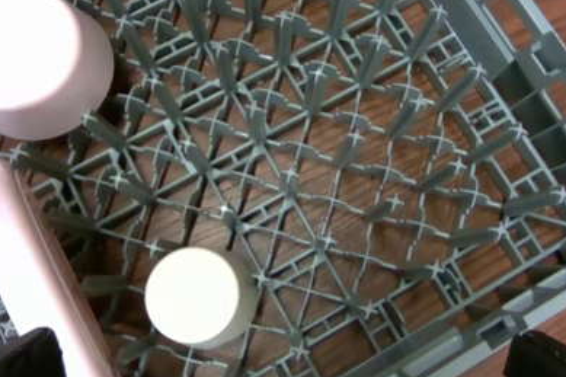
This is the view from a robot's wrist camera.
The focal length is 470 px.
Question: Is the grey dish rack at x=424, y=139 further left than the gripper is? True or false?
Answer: False

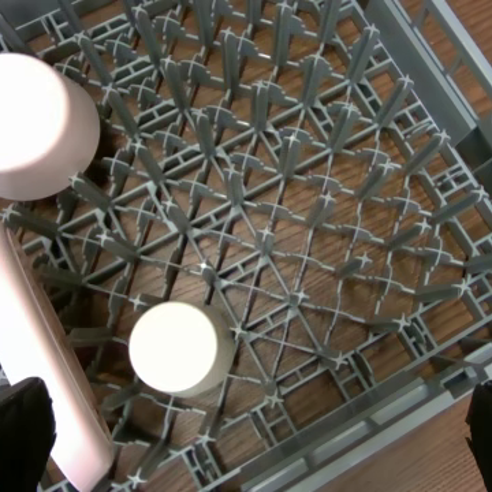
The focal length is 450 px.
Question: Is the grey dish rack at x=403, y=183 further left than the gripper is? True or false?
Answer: False

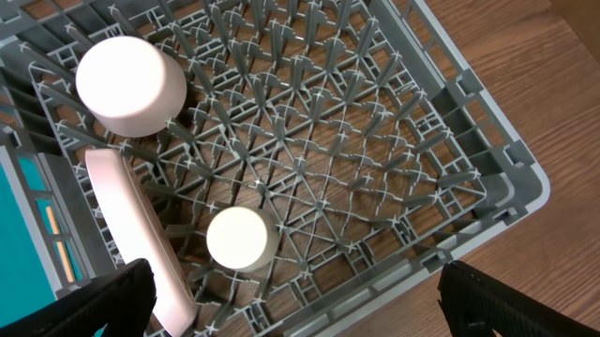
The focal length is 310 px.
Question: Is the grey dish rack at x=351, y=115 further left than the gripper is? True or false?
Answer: False

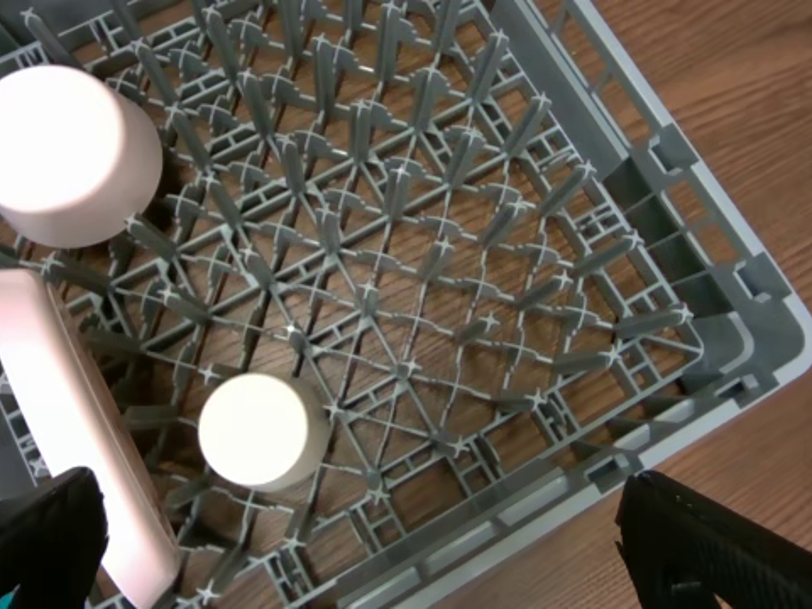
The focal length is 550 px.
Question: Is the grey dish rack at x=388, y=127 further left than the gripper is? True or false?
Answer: False

